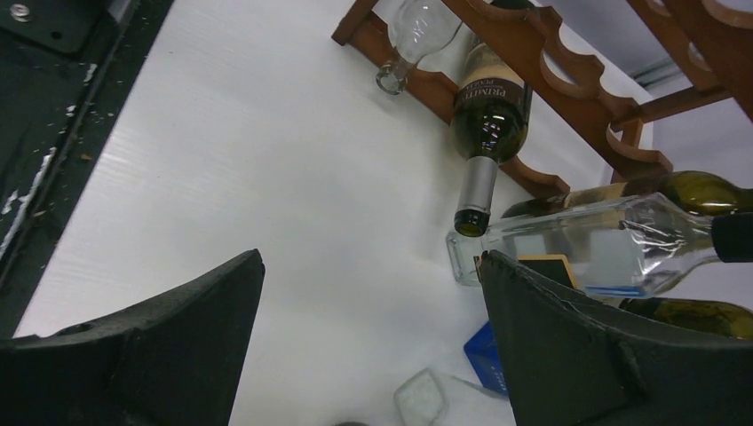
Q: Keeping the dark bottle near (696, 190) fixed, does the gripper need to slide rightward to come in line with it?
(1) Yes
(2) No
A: (1)
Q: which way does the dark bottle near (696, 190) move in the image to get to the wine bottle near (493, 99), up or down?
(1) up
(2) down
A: (1)
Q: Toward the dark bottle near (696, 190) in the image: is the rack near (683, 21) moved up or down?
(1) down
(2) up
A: (1)
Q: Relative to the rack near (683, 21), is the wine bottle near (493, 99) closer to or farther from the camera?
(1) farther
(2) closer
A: (1)
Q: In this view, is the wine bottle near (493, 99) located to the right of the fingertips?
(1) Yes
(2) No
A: (1)
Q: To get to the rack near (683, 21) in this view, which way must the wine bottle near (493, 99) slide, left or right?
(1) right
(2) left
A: (1)
